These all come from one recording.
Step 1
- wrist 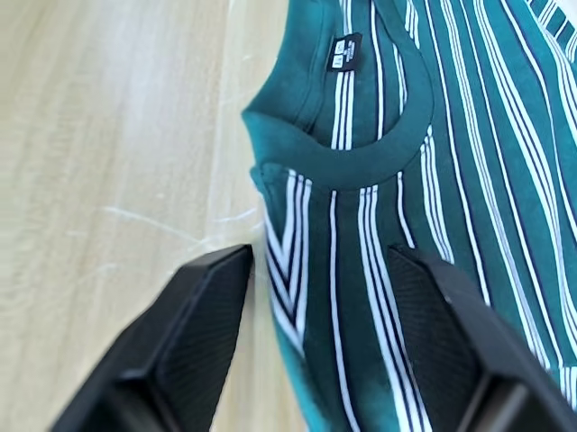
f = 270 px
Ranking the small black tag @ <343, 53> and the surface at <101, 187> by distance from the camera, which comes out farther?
Farther: the small black tag @ <343, 53>

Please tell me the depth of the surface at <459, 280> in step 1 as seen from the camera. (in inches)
It's roughly 2.6 inches from the lens.

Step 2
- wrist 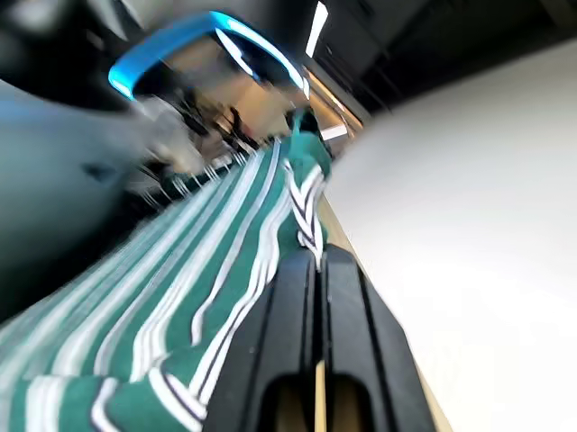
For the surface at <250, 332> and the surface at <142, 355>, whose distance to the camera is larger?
That would be the surface at <142, 355>.

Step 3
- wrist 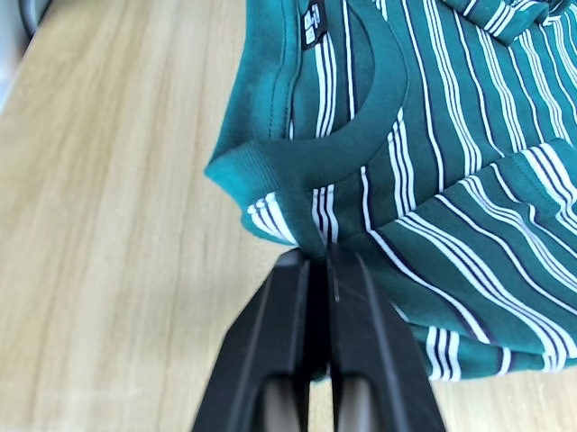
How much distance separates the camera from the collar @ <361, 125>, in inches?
About 5.1 inches.

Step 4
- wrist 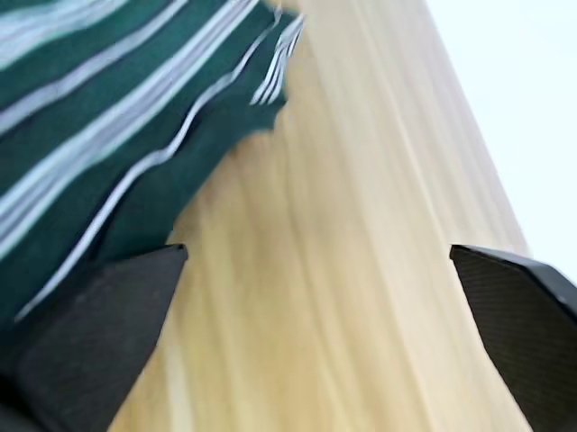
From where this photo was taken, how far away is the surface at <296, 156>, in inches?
Roughly 7.5 inches.

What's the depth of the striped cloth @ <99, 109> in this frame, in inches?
I'd estimate 4.6 inches.

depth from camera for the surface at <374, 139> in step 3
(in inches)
5.0 inches from the camera.

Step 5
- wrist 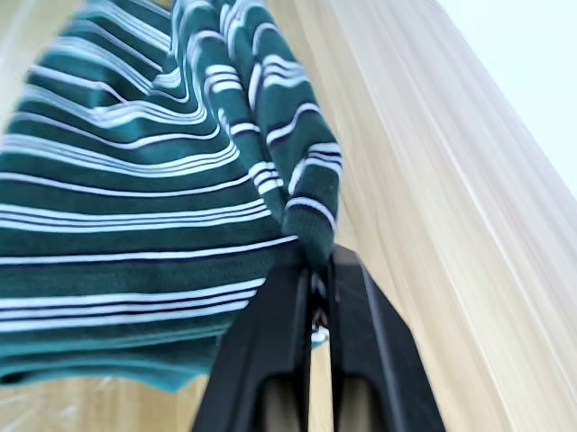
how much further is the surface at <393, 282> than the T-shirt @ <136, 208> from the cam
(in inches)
2.9 inches behind.

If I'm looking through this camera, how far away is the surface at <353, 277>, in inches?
I'd estimate 2.8 inches.

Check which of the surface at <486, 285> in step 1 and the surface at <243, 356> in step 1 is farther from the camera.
I'd go with the surface at <486, 285> in step 1.

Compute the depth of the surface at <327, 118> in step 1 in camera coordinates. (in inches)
It's 5.2 inches away.

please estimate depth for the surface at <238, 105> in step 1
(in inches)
Roughly 4.9 inches.

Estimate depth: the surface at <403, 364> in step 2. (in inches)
It's roughly 2.3 inches from the lens.

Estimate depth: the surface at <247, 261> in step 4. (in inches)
That's 5.3 inches.

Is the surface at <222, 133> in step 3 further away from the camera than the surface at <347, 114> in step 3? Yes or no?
No

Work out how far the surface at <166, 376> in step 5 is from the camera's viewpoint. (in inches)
Roughly 5.3 inches from the viewpoint.

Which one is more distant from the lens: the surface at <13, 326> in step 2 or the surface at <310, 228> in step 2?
The surface at <13, 326> in step 2 is further away.

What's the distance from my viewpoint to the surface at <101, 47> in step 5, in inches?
7.5 inches from the camera.

